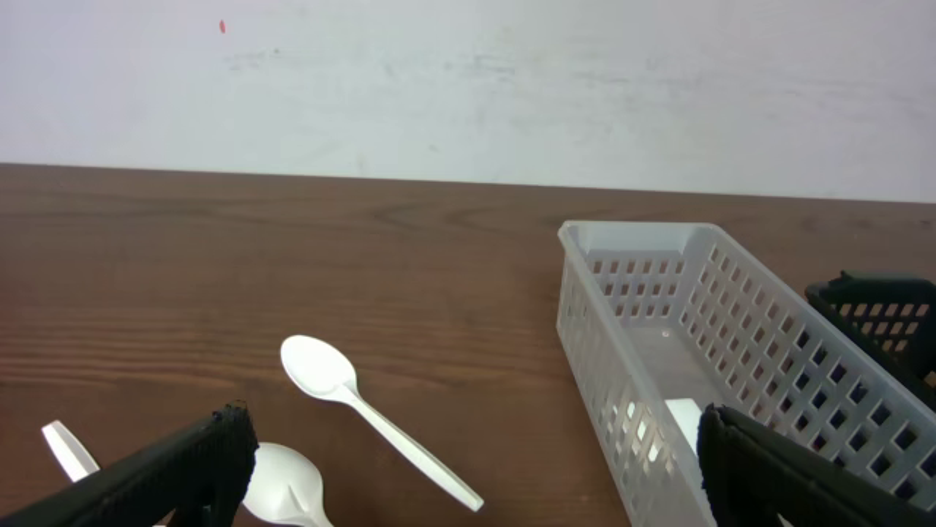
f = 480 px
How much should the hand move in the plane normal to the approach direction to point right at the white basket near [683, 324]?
It's 0.17 meters to the right and 0.14 meters down in the gripper's frame.
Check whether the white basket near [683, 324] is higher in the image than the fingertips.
Yes.
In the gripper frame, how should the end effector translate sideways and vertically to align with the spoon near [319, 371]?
The alignment correction needed for the spoon near [319, 371] in the end effector's frame is 0.10 meters to the left and 0.13 meters down.
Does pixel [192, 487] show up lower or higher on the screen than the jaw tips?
Pixel [192, 487] is lower in the image.
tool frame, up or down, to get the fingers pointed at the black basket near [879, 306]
For pointing at the black basket near [879, 306], the required vertical shift in the gripper's frame is down.
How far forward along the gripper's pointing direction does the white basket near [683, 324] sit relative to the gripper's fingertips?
I'd say 0.25 meters.
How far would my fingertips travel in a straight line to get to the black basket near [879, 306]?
Roughly 0.38 meters.
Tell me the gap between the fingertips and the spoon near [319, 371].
That's about 0.24 meters.
